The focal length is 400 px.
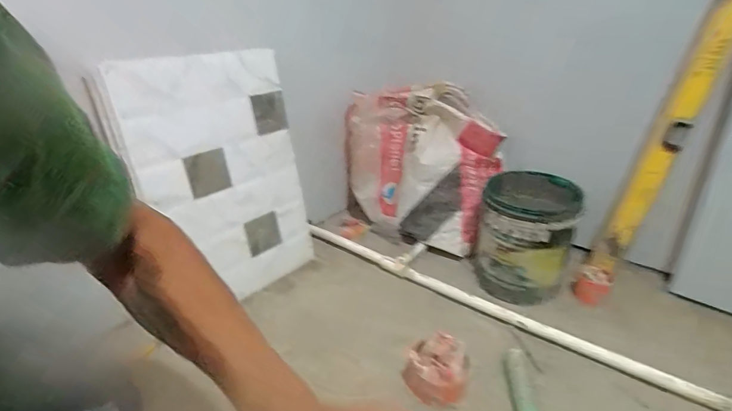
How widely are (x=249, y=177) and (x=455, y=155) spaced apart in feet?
1.422

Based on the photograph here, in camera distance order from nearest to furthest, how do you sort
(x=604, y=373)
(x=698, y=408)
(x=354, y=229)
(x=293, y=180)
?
(x=698, y=408), (x=604, y=373), (x=293, y=180), (x=354, y=229)

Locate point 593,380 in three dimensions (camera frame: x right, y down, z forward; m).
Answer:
(0.340, 0.262, 0.598)

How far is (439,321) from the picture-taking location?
0.733 meters

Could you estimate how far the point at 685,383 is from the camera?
0.564 meters

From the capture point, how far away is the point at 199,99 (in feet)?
2.163

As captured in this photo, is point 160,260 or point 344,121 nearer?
point 160,260

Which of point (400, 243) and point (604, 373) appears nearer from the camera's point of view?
point (604, 373)

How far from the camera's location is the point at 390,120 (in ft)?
3.024

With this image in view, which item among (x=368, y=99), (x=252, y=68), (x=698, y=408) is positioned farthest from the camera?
(x=368, y=99)

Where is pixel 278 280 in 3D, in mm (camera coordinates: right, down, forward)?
(-185, 158, 840)

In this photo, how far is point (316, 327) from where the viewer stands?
0.726 m

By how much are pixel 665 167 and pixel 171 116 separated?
0.826 metres

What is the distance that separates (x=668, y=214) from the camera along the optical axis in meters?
0.737

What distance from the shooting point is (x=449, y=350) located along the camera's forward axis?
0.558 m

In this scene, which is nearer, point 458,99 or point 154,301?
point 154,301

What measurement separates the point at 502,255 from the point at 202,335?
569mm

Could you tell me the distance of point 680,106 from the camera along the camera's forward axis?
65.8 centimetres

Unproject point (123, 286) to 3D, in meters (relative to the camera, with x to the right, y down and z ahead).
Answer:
(-0.200, 0.067, 0.329)

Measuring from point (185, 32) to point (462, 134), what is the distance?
0.593 metres

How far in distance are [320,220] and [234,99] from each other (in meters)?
0.428

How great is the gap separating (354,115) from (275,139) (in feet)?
0.753

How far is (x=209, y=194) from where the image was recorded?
708 millimetres
